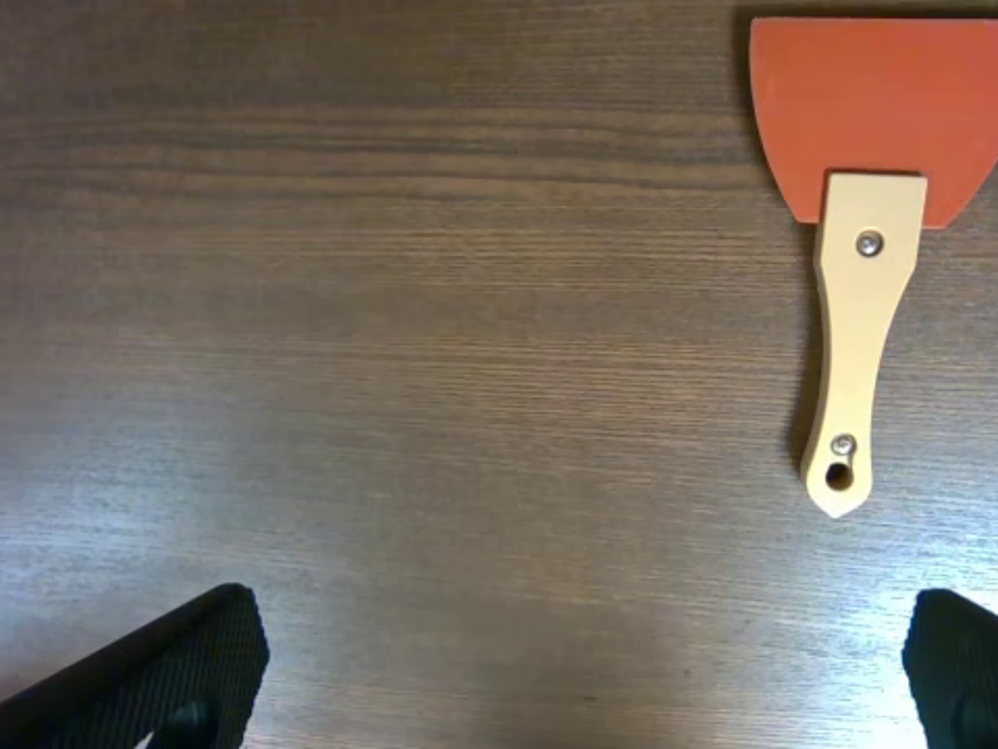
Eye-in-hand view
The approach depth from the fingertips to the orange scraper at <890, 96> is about 18.7 centimeters.
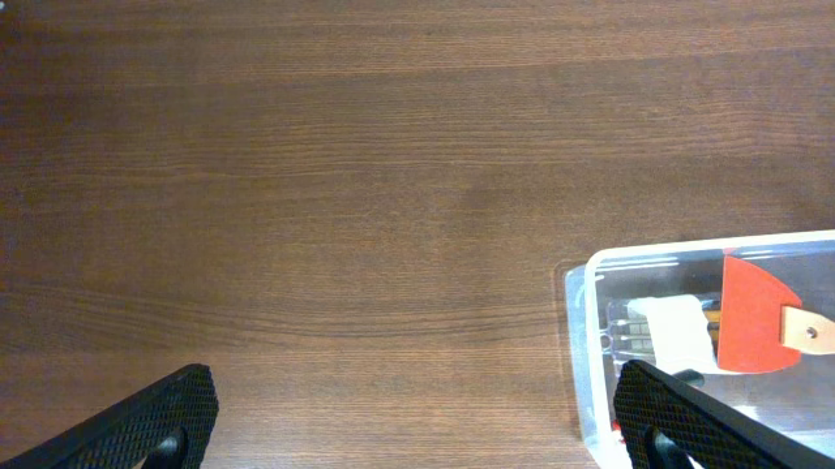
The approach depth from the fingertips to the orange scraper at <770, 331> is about 21.1 centimeters.
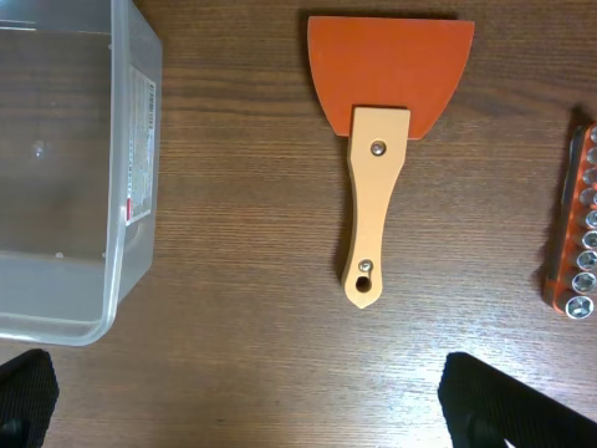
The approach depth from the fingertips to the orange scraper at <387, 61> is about 19.4 centimeters.
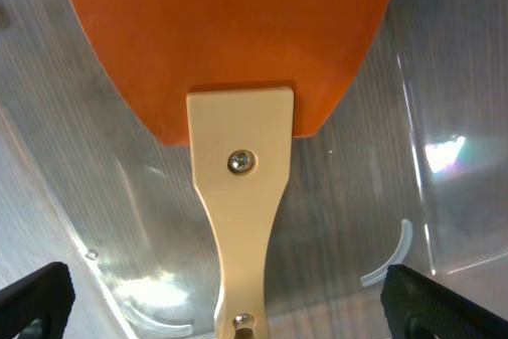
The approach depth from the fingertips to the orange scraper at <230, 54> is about 3.2 centimeters.
